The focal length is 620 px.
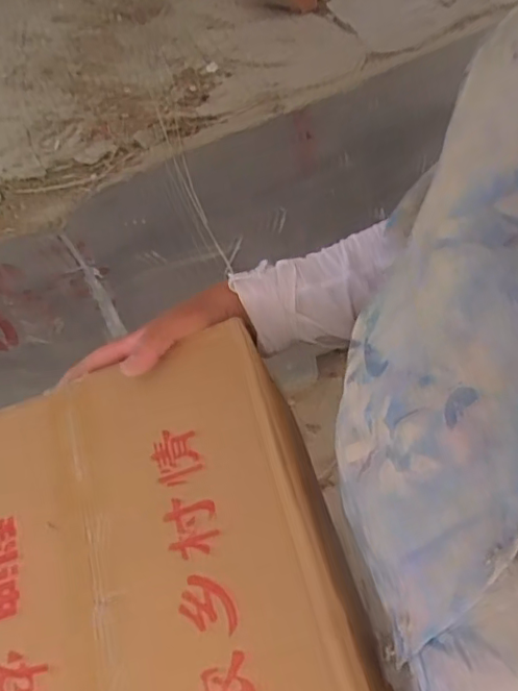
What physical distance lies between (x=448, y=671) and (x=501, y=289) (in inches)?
6.71

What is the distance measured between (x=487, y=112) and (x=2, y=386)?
1.030 m

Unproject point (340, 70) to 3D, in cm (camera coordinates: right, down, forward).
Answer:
(12.2, -41.1, 91.3)

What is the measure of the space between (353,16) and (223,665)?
3.145 feet

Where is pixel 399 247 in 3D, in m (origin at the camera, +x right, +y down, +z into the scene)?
(0.091, -0.063, 0.395)

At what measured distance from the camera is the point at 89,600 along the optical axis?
1.357 ft

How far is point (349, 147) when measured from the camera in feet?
3.219

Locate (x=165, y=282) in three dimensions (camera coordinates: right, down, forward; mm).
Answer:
(-161, -108, 1067)

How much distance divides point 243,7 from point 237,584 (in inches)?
37.82

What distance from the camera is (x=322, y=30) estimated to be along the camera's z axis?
983 mm

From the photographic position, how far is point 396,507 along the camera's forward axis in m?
0.305

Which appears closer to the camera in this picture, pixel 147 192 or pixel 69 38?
pixel 147 192

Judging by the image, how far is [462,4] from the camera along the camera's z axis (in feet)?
3.106

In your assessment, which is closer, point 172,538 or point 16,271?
point 172,538

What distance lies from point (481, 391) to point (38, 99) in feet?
3.182

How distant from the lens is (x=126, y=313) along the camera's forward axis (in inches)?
42.79

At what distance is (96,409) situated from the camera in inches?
18.41

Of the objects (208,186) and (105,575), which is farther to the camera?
(208,186)

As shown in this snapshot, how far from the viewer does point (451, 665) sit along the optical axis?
0.273m

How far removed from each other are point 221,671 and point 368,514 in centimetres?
13.7

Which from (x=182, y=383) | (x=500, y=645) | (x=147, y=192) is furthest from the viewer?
(x=147, y=192)

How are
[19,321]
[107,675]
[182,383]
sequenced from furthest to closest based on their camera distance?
[19,321] → [182,383] → [107,675]

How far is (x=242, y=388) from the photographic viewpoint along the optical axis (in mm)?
468
